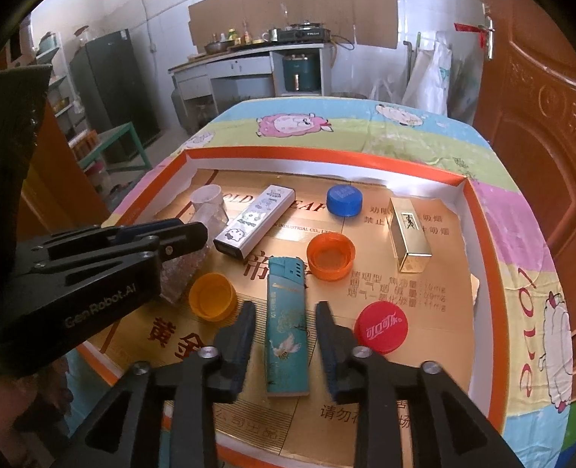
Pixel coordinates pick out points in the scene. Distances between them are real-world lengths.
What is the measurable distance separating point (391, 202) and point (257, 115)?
0.319 m

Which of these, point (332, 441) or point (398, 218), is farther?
point (398, 218)

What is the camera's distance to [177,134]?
2158mm

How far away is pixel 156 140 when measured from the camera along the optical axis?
2.172m

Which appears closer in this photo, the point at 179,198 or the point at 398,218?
the point at 398,218

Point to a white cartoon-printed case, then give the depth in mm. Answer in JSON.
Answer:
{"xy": [254, 221], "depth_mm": 166}

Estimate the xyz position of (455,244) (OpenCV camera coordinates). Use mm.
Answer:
(129, 6, 146)

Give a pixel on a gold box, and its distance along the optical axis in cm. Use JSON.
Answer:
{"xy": [409, 234], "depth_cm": 13.6}

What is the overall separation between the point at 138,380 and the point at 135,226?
0.107 meters

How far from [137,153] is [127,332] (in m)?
2.545

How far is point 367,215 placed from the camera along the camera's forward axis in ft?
0.580

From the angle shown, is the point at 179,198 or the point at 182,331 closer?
the point at 182,331

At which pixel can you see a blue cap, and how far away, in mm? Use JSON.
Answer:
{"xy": [344, 200], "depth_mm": 175}

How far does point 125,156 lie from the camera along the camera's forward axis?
6.147 feet

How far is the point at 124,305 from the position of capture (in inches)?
2.63

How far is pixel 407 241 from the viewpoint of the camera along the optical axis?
0.132 meters

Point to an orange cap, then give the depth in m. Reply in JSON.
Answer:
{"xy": [330, 256], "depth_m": 0.148}

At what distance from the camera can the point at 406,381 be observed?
59 millimetres

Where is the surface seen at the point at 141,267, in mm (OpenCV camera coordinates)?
(-56, 12, 76)

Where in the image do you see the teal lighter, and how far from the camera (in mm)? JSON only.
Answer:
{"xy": [286, 329], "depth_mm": 114}

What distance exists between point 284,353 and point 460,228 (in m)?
0.166

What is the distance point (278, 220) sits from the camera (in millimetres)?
182

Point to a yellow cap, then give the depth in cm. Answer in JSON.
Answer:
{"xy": [212, 296], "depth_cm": 13.6}
